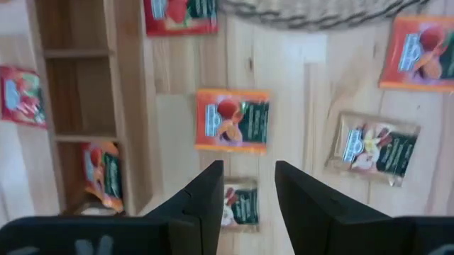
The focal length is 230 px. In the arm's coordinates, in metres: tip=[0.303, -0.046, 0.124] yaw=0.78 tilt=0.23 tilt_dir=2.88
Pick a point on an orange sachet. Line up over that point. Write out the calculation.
Orange sachet: pixel (233, 121)
Going straight down, the gripper lands at: (252, 125)
Offset right in the image ≈ -0.021 m
Offset up in the image ≈ 0.003 m
Image right, in the arm's axes = (cos(yaw), sin(yaw)) = (cos(0.78), sin(0.78)) = (0.711, 0.703)
Image up, in the arm's axes = (-sin(yaw), cos(yaw)) = (-0.703, 0.711)
Move = offset right × image right + offset up × image up = -0.021 × (0.711, 0.703) + 0.003 × (-0.703, 0.711) = (-0.017, -0.013) m
Goal = tip + move = (0.303, -0.046) + (-0.017, -0.013) = (0.286, -0.059) m
Distance to move = √((-0.017)² + (-0.013)²) = 0.021 m
Lined up before the move (within 0.02 m)? 0.021 ≥ 0.02, so no
